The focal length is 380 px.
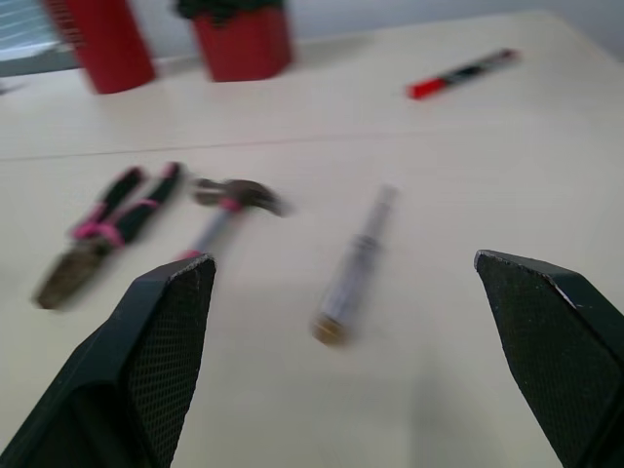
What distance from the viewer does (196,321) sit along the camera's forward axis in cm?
8.7

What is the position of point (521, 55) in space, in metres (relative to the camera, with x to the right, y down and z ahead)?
(0.224, -0.196, 0.413)

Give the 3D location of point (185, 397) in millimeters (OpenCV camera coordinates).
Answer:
(-27, 34, 78)

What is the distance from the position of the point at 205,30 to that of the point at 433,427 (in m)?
0.498

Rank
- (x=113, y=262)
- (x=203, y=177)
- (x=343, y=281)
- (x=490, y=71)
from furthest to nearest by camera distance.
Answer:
(x=490, y=71) → (x=203, y=177) → (x=113, y=262) → (x=343, y=281)

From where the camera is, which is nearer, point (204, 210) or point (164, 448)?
point (164, 448)

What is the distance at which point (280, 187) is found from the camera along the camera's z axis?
0.282m

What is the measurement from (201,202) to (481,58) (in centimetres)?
34.9

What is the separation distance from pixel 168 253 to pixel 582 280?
0.757ft

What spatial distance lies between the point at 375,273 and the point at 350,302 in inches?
0.93

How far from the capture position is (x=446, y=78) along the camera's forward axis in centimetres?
36.3

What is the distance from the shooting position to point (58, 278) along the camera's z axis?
22.4 centimetres

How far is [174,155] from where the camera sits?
0.356 metres

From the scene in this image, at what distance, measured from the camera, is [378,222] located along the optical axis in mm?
232

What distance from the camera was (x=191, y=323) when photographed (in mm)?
83

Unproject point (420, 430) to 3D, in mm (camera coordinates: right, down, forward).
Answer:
(36, 67, 129)

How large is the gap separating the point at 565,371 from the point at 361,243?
155mm

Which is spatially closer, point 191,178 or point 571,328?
point 571,328

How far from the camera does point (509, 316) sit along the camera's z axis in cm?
8.7

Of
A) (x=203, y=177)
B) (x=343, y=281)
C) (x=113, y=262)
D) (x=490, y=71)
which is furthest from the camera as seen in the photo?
(x=490, y=71)

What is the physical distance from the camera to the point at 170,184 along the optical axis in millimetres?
293

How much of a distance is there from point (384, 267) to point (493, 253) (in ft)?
0.337

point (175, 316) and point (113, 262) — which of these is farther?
point (113, 262)
